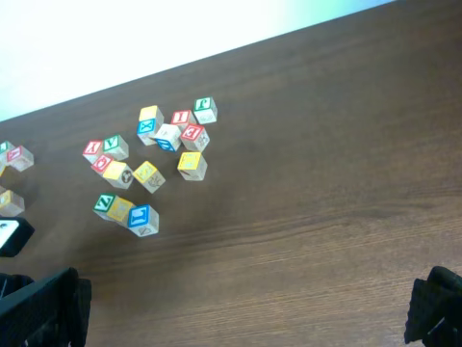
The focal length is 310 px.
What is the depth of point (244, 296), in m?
0.357
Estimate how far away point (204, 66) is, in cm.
62.8
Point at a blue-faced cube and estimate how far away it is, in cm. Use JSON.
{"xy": [143, 221], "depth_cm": 41.5}
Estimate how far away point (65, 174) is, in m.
0.555
